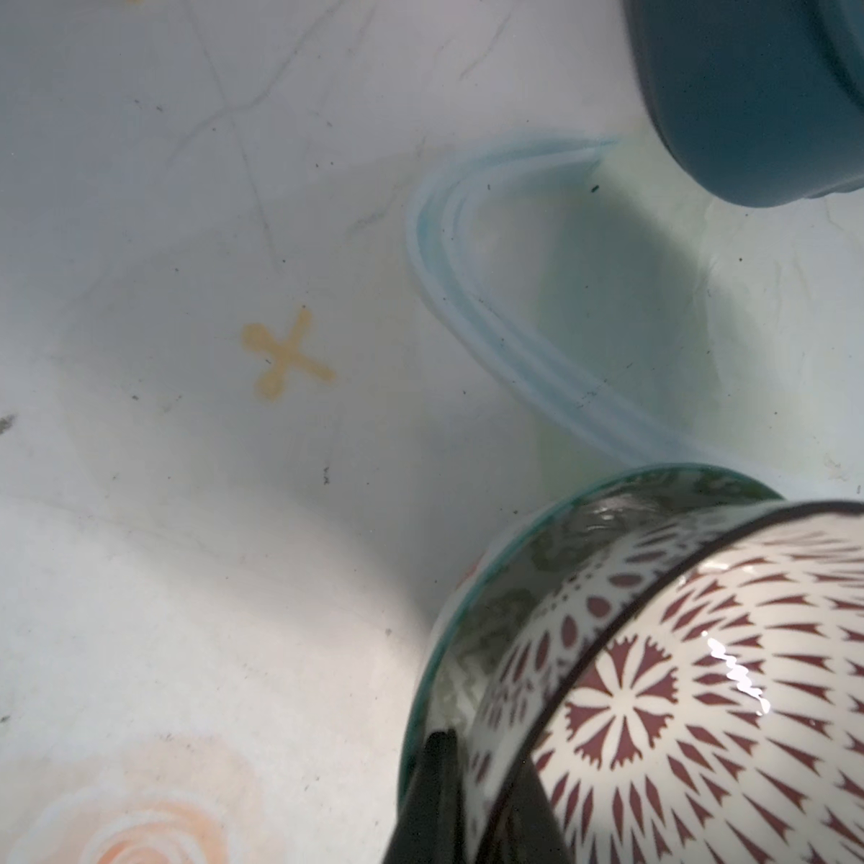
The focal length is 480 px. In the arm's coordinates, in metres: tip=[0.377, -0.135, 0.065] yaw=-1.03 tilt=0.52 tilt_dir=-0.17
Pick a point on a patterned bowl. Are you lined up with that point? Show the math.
Patterned bowl: pixel (747, 697)
Where the gripper would land: (411, 623)
Offset right in the picture ≈ 0.075 m
Offset up in the picture ≈ -0.009 m
Picture right, in the arm's axes = (cos(yaw), sin(yaw)) = (cos(-1.03), sin(-1.03)) = (0.515, -0.857)
Picture up, in the arm's axes = (-sin(yaw), cos(yaw)) = (0.857, 0.515)
Move = offset right × picture right + offset up × picture up = 0.075 × (0.515, -0.857) + (-0.009) × (0.857, 0.515) = (0.031, -0.069) m
Goal = tip + move = (0.377, -0.135) + (0.031, -0.069) = (0.408, -0.204) m
Distance to move = √(0.031² + (-0.069)²) = 0.076 m
Lined up (within 0.02 m)? 0.076 ≥ 0.02, so no
